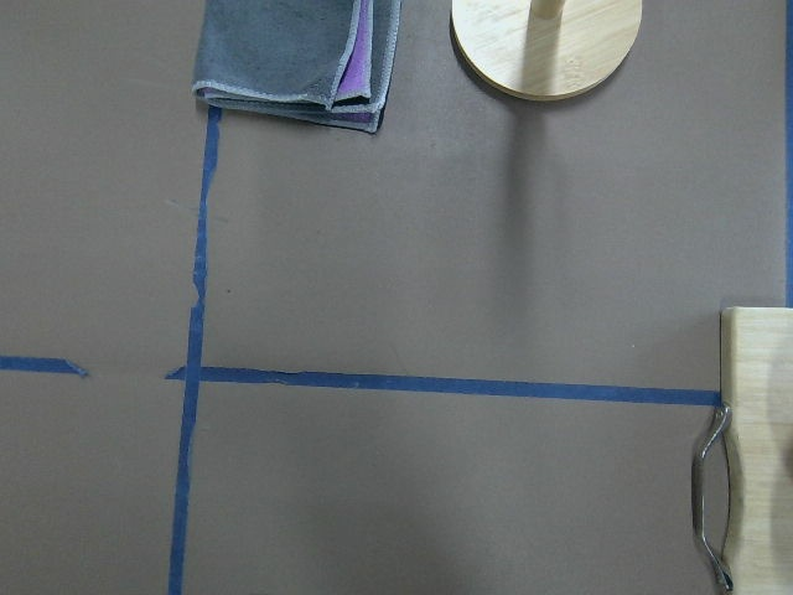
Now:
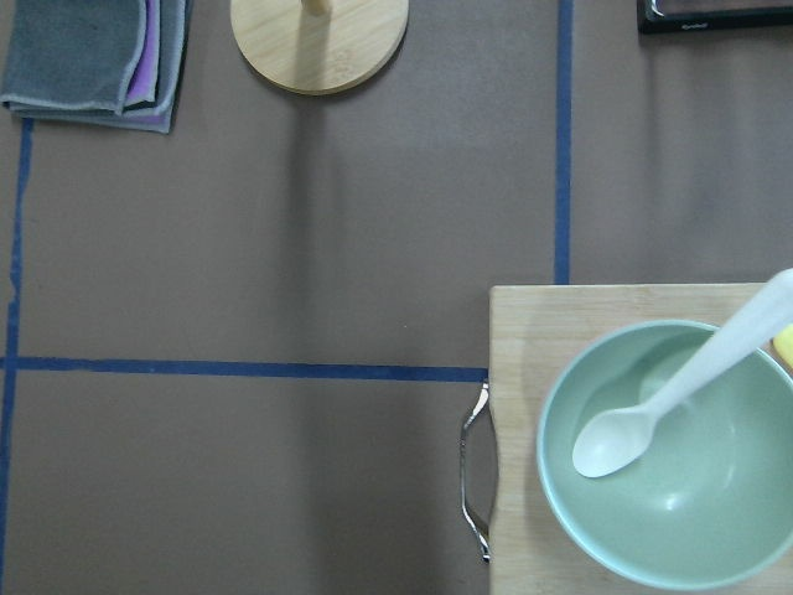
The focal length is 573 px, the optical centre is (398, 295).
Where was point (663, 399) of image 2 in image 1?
out of view
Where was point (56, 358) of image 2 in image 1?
[245, 369]
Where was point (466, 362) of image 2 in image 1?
[694, 384]
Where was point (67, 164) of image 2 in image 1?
[259, 160]
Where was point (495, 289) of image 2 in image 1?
[737, 310]
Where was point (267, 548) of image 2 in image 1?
[482, 577]
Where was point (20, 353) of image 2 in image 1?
[204, 363]
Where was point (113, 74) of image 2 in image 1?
[321, 66]
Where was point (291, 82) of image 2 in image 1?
[518, 86]
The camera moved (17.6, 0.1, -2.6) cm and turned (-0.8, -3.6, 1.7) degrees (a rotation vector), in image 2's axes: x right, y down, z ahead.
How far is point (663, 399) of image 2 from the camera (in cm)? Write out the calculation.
Match in image 1: out of view, so can't triangulate
Estimated depth ≈ 30.5 cm
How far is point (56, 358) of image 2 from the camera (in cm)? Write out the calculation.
Match in image 1: (245, 369)
Lens distortion: small
Without the rotation = (245, 369) rotated by (0.8, 3.6, -1.7) degrees = (285, 364)
Shift in x = 285 - 56 = 229 px
Pixels from centre = 285 - 398 = -113 px
Depth = (focal length * move right - pixels from centre * move ahead) / shift = (573 * 17.6 - (-113) * (-2.6)) / 229 = (10084.8 - 293.8) / 229 = 9791 / 229 = 42.8 cm
